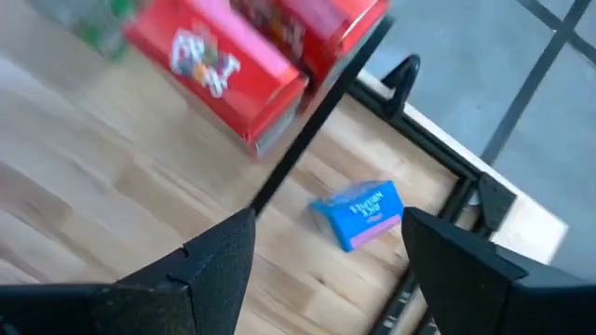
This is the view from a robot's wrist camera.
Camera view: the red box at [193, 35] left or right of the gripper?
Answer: Left
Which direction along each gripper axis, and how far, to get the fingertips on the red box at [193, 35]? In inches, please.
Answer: Left 2.3 in; up 2.5 in; forward 1.7 in
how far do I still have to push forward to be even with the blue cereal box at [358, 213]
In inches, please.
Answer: 6.0 in
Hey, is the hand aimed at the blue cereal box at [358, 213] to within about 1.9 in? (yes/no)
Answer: No
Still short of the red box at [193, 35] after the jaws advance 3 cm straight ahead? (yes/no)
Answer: Yes
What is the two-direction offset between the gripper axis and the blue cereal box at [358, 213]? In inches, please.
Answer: Right 1.6 in; down 3.3 in
